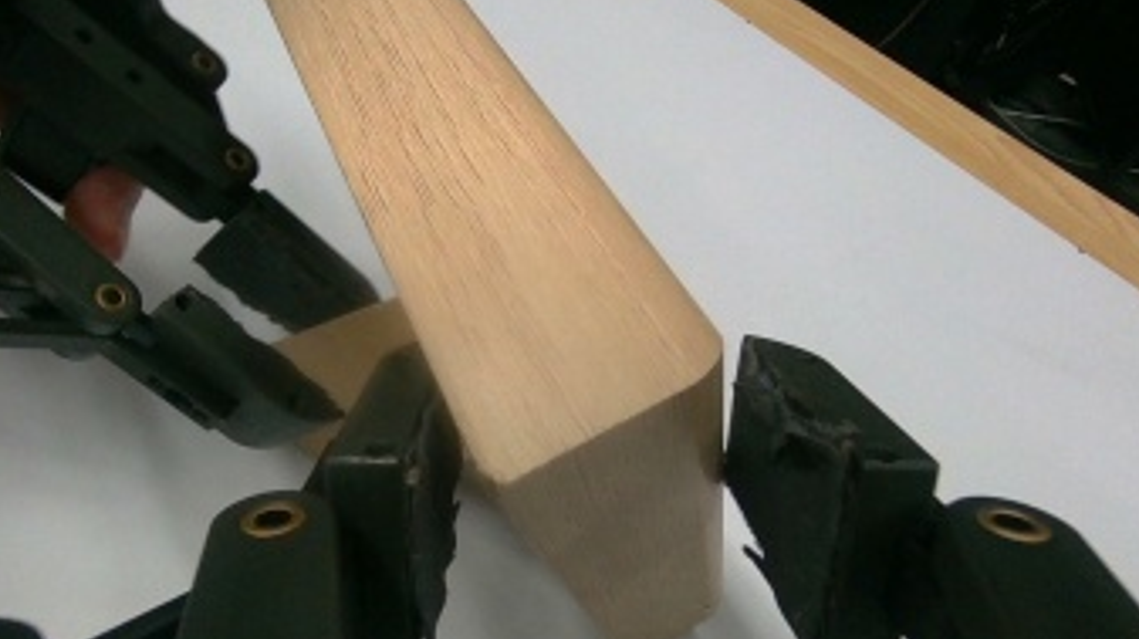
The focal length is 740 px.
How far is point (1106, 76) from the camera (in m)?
1.50
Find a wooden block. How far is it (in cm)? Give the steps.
Pixel: (569, 343)
Edges: (410, 323), (633, 224)
Apparent size = √((633 - 410)² + (323 - 224)²) = 244 px
Physical size ≈ 2.7 cm
Distance = focal length × physical size / apparent size = 740 × 2.7 / 244 = 8.2 cm
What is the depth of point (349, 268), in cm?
16.6
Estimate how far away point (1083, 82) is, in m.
1.55
